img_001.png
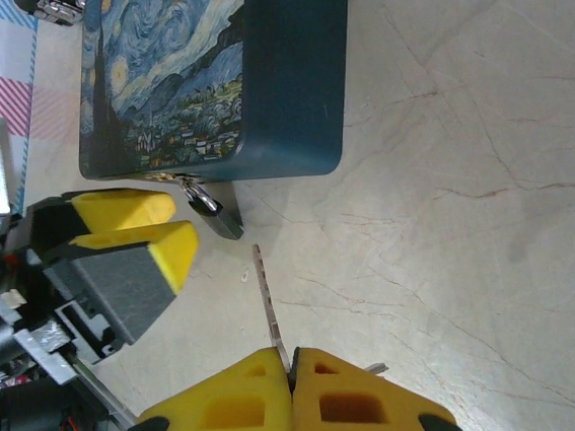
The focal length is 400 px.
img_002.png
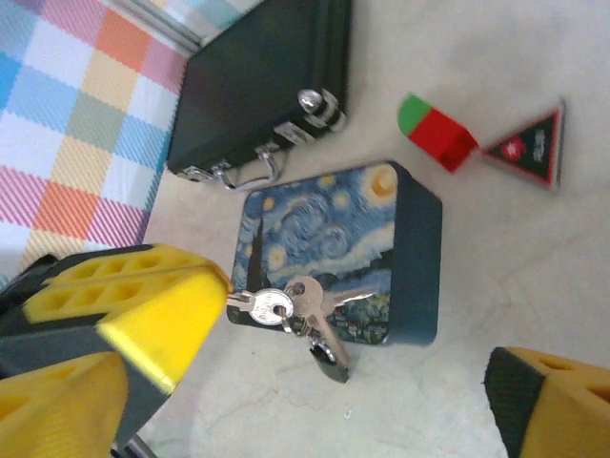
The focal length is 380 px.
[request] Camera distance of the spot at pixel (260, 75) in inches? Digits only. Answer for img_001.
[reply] 6.6
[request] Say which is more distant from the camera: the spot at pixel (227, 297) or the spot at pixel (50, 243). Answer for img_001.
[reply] spot at pixel (227, 297)
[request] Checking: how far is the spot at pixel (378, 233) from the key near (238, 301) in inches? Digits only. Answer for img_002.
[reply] 5.7
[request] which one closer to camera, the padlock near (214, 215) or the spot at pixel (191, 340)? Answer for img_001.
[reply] padlock near (214, 215)
